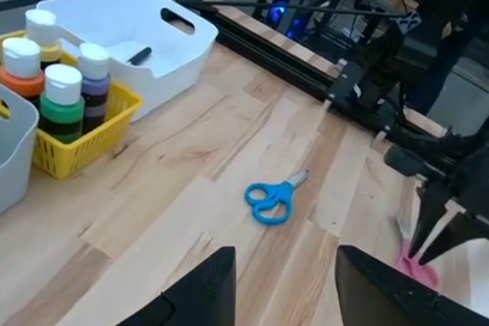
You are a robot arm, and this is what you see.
<question>Quick one: depth of the scissors at pixel (279, 192) in centimetres? Number only.</question>
<answer>45.9</answer>
<question>Quick one: depth of the yellow basket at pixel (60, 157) in centimetres? Number only.</question>
<answer>32.9</answer>
<question>Where is the yellow basket left-right relative to the gripper fingers, and how far in centimetres? Number only. Count right as positive.</question>
<answer>-17.8</answer>
